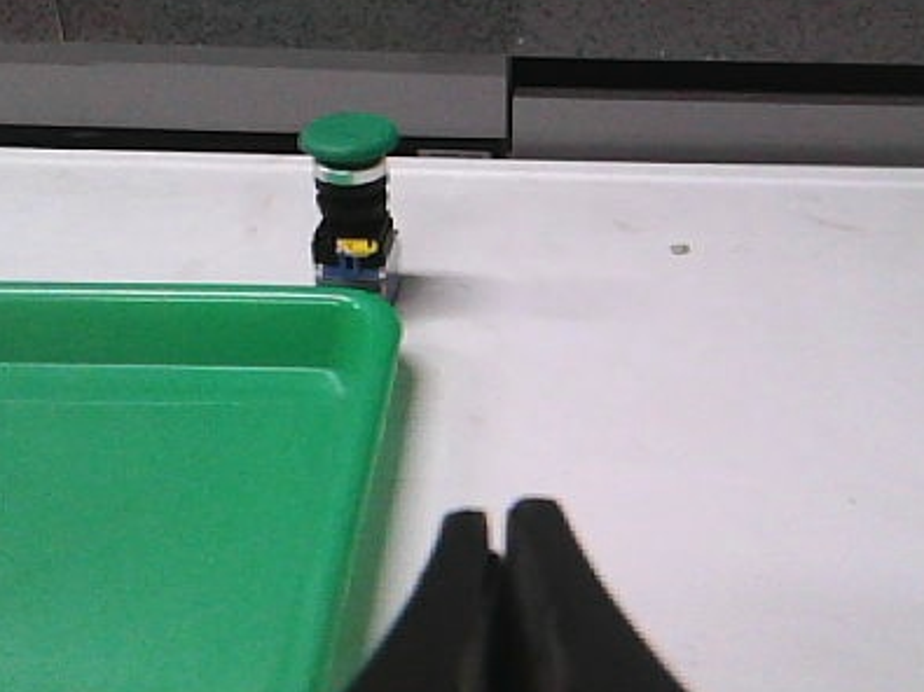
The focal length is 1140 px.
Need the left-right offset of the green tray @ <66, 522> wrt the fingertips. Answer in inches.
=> 5.5 left
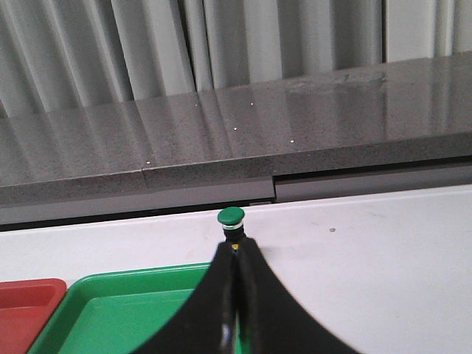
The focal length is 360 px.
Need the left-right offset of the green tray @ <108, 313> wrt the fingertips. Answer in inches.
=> 6.4 left
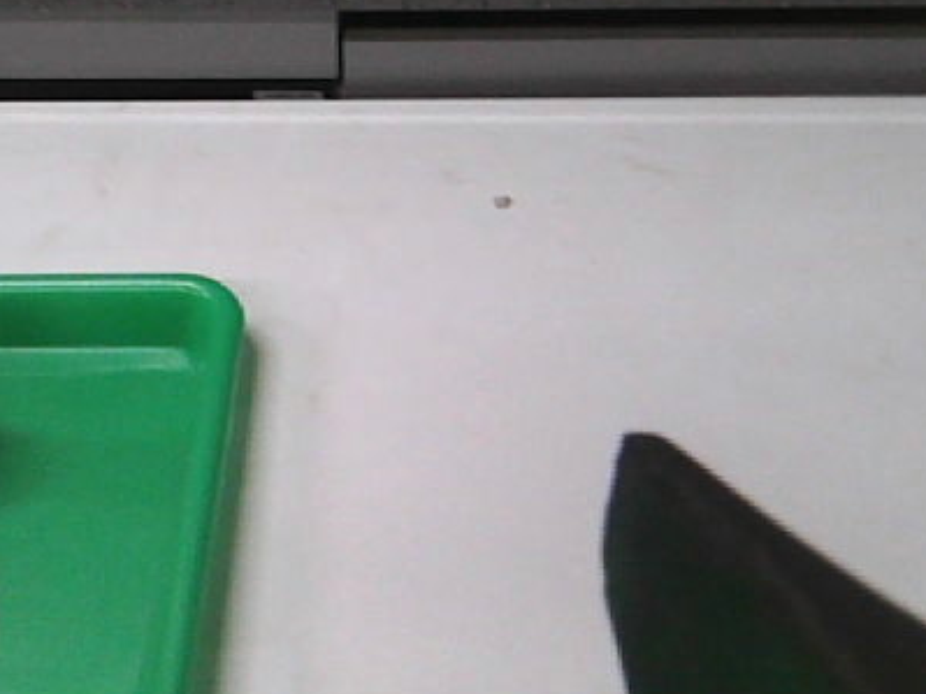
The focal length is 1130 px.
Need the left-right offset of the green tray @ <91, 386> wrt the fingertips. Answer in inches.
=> 3.2 left
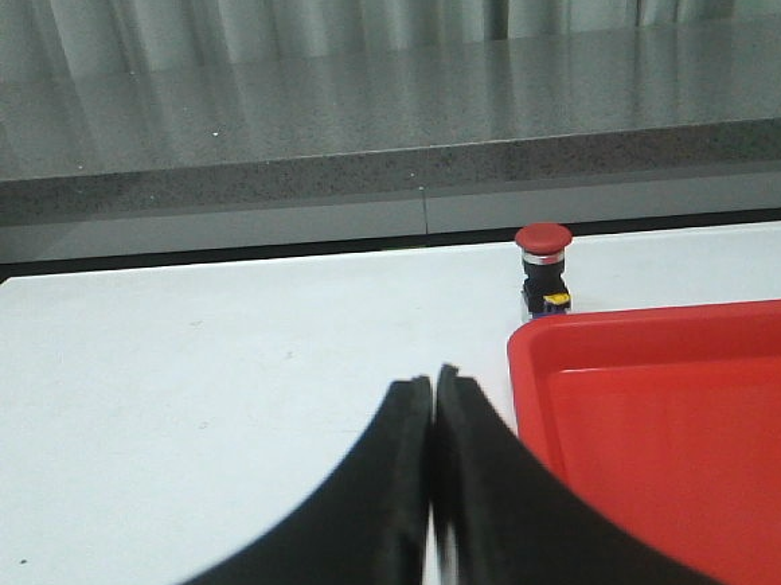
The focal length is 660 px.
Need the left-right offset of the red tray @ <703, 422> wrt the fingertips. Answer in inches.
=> 6.1 right
